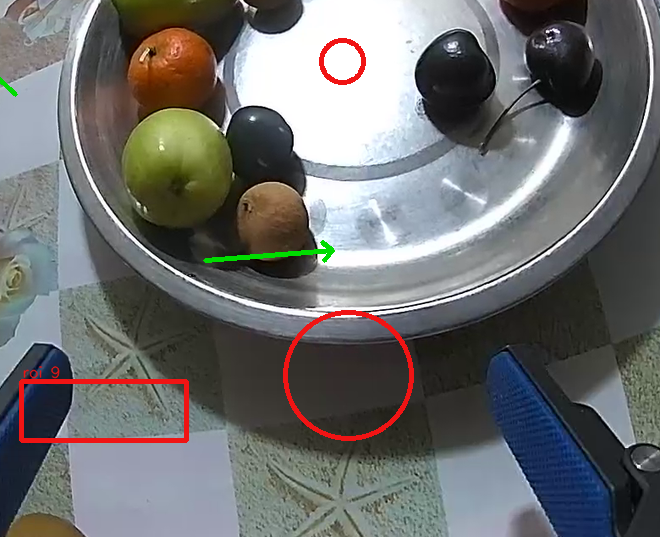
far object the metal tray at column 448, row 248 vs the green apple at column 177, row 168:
metal tray
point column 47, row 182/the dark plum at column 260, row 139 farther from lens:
point column 47, row 182
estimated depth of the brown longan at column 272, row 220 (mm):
165
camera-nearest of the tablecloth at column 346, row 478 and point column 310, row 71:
tablecloth at column 346, row 478
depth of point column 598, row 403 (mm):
154
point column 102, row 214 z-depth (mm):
164
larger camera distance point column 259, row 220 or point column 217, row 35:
point column 217, row 35
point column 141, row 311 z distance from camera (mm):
189
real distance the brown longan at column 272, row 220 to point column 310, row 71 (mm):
76
